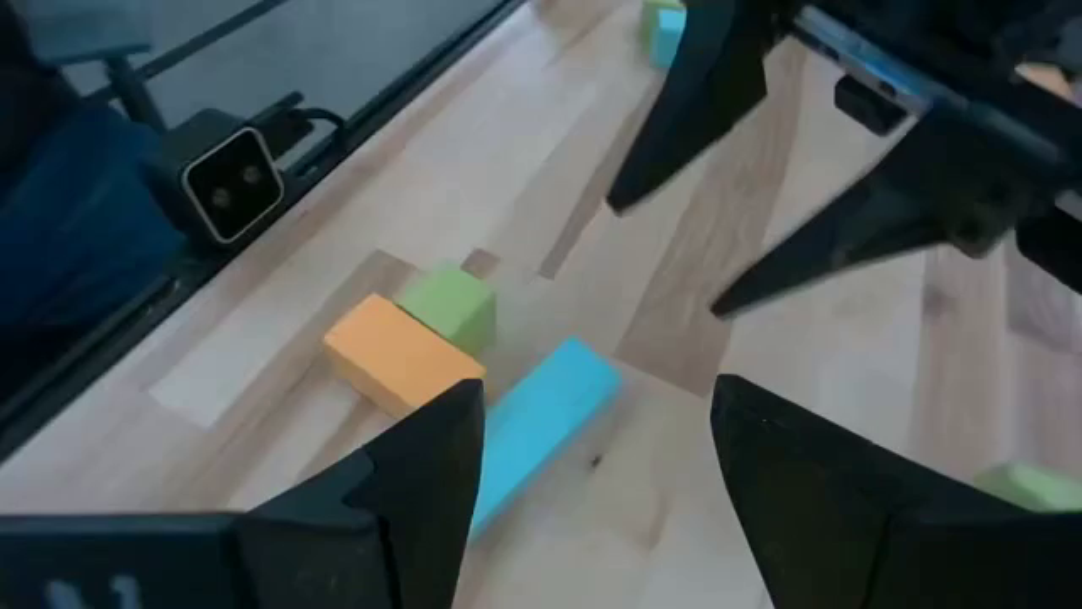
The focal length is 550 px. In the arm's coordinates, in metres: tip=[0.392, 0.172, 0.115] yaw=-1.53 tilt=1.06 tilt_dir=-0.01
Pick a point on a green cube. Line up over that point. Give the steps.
Green cube: at (448, 298)
Spot straight below the gripper: (548, 568)
Error right in the picture: about -0.044 m
Error up in the picture: about 0.095 m
Picture right, in the arm's axes = (cos(yaw), sin(yaw)) = (cos(-1.53), sin(-1.53)) = (0.041, -0.999)
Picture up, in the arm's axes = (-sin(yaw), cos(yaw)) = (0.999, 0.041)
Move = error right * picture right + error up * picture up = -0.044 * (0.041, -0.999) + 0.095 * (0.999, 0.041) = (0.093, 0.048) m
New position = tip + move = (0.392, 0.172) + (0.093, 0.048) = (0.485, 0.220) m
Length of the move = sqrt(0.093^2 + 0.048^2) = 0.105 m
Lined up already (within 0.02 m)? 0.105 >= 0.02, so no
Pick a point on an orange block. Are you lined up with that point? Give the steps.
Orange block: at (396, 361)
Spot straight below the gripper: (548, 568)
Error right in the picture: about -0.061 m
Error up in the picture: about 0.065 m
Picture right, in the arm's axes = (cos(yaw), sin(yaw)) = (cos(-1.53), sin(-1.53)) = (0.041, -0.999)
Picture up, in the arm's axes = (-sin(yaw), cos(yaw)) = (0.999, 0.041)
Move = error right * picture right + error up * picture up = -0.061 * (0.041, -0.999) + 0.065 * (0.999, 0.041) = (0.062, 0.064) m
New position = tip + move = (0.392, 0.172) + (0.062, 0.064) = (0.454, 0.236) m
Length of the move = sqrt(0.062^2 + 0.064^2) = 0.089 m
Lined up (within 0.02 m)? 0.089 >= 0.02, so no
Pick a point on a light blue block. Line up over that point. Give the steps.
Light blue block: at (565, 391)
Spot straight below the gripper: (548, 568)
Error right in the picture: about 0.006 m
Error up in the picture: about 0.063 m
Picture right, in the arm's axes = (cos(yaw), sin(yaw)) = (cos(-1.53), sin(-1.53)) = (0.041, -0.999)
Picture up, in the arm's axes = (-sin(yaw), cos(yaw)) = (0.999, 0.041)
Move = error right * picture right + error up * picture up = 0.006 * (0.041, -0.999) + 0.063 * (0.999, 0.041) = (0.063, -0.003) m
New position = tip + move = (0.392, 0.172) + (0.063, -0.003) = (0.455, 0.169) m
Length of the move = sqrt(0.063^2 + (-0.003)^2) = 0.063 m
Lined up already (within 0.02 m)? 0.063 >= 0.02, so no
